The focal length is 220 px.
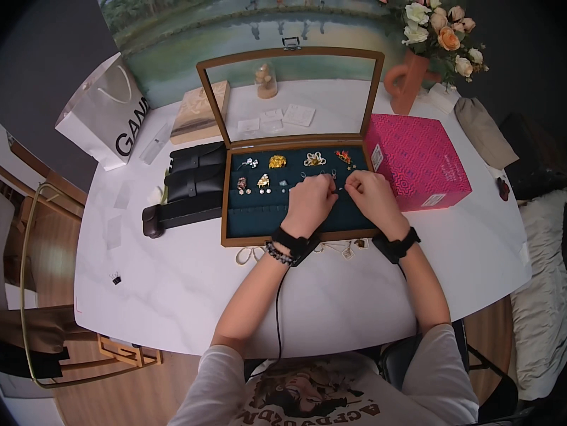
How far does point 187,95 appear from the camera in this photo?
26.01 inches

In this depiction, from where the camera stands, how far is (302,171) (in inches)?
19.99

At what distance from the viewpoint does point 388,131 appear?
0.427m

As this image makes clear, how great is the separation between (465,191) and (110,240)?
96.0 centimetres

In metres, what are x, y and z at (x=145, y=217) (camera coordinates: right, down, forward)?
(-0.348, 0.008, 0.470)

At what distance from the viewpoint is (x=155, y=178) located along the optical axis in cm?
57.1

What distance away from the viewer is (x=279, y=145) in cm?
52.5

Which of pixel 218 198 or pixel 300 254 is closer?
pixel 300 254

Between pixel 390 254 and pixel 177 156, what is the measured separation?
571 mm

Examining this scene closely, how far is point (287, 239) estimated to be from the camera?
13.55 inches

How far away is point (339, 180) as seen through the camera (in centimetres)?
49.4

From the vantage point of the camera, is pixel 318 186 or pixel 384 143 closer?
pixel 318 186

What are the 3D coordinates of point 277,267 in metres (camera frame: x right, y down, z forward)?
(-0.010, 0.086, 0.337)

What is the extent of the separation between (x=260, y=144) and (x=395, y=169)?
326 mm

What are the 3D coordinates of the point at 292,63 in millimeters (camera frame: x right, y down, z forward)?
(27, -475, 576)

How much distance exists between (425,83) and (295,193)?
72.4cm

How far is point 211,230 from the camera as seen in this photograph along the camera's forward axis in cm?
47.9

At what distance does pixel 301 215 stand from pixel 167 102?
2.497ft

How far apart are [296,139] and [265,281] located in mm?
353

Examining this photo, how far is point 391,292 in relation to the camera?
39.9cm

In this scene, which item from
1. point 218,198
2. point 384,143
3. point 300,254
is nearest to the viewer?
point 300,254

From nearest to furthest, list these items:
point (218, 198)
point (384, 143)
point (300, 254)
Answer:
point (300, 254) → point (384, 143) → point (218, 198)
